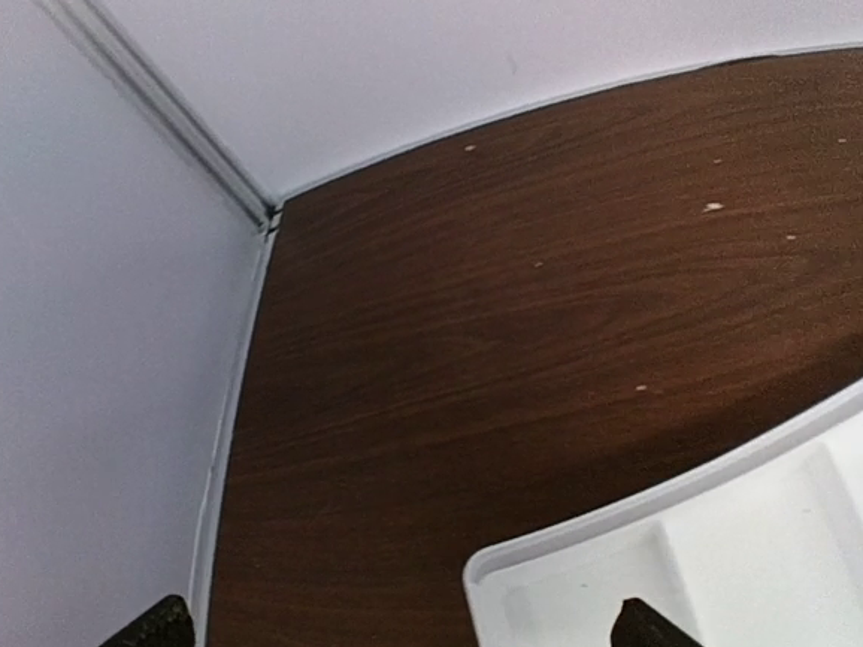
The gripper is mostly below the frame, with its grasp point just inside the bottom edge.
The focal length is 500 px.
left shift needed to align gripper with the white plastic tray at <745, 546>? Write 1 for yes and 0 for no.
0
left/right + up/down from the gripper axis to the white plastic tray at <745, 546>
right by 15.2 centimeters, down by 5.6 centimeters
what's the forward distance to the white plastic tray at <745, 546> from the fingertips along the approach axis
about 6.9 centimeters
